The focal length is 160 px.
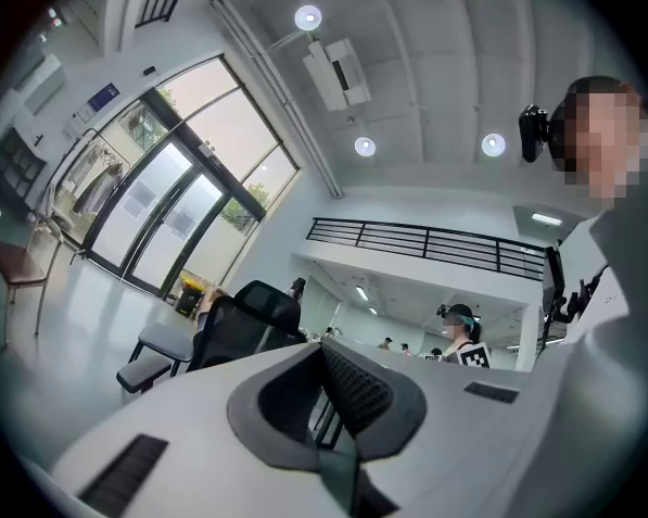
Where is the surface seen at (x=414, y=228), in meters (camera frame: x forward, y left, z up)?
(3.434, -2.058, 0.695)

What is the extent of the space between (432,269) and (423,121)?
12.557 feet

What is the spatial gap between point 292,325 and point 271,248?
3318mm

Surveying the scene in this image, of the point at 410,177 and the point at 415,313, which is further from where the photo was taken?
the point at 415,313

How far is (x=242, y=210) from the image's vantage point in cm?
340.9

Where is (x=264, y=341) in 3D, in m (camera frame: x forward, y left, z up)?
(0.763, 0.306, -0.424)

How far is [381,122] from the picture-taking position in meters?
3.55

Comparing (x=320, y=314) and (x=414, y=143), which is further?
(x=320, y=314)

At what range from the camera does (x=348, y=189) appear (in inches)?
192.32

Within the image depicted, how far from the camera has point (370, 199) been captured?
4495 millimetres

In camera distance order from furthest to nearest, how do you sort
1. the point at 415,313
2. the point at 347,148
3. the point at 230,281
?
the point at 415,313
the point at 347,148
the point at 230,281

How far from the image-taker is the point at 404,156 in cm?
415.0

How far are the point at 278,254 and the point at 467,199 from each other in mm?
5016

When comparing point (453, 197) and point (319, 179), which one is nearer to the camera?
point (453, 197)

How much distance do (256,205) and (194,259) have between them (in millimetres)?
1786

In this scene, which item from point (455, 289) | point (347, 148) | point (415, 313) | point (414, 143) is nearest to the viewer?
point (455, 289)

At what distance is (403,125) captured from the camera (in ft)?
11.11

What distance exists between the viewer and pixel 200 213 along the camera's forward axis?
8.704 ft

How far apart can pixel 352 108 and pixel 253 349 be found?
5396mm

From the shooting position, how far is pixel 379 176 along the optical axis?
15.028 ft

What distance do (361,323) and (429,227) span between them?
18.774 feet

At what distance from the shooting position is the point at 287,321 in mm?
819

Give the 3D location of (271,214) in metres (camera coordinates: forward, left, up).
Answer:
(3.724, 1.238, 1.059)
